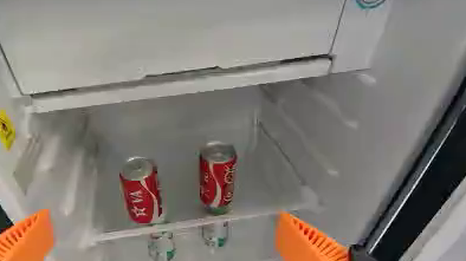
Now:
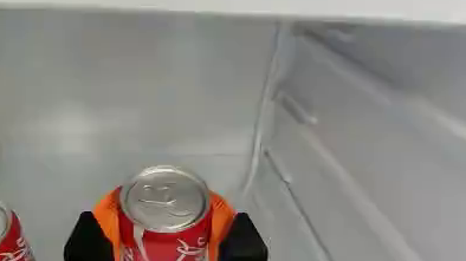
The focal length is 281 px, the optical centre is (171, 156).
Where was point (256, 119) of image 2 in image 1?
[251, 103]
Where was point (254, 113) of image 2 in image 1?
[249, 99]
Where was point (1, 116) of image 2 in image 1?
[99, 122]
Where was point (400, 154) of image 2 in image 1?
[312, 112]
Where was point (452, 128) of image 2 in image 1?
[324, 98]
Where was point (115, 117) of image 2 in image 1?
[164, 114]
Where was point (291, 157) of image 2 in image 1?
[273, 123]
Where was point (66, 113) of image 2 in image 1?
[135, 116]
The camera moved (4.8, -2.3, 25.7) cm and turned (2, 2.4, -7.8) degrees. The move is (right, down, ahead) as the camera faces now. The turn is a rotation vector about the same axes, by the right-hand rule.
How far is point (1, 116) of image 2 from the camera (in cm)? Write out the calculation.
In image 1: (99, 122)
Lens distortion: small
Corrected for the turn = (99, 122) rotated by (-2, -2.4, 7.8) degrees = (91, 121)
Parallax in x = 91 - 1 = 90 px
Pixels from centre = 91 - 171 = -80 px
Depth = (focal length · move right - pixels from centre · move ahead) / parallax = (281 · 4.8 - (-80) · 25.7) / 90 = (1348.8 - (-2056)) / 90 = 3404.8 / 90 = 37.8 cm
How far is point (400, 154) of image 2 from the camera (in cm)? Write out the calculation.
In image 1: (312, 112)
Lens distortion: small
Corrected for the turn = (312, 112) rotated by (-2, -2.4, 7.8) degrees = (301, 141)
Parallax in x = 301 - 400 = -99 px
Pixels from centre = 301 - 171 = 130 px
Depth = (focal length · move right - pixels from centre · move ahead) / parallax = (281 · 4.8 - 130 · 25.7) / (-99) = (1348.8 - 3341) / (-99) = -1992.2 / (-99) = 20.1 cm
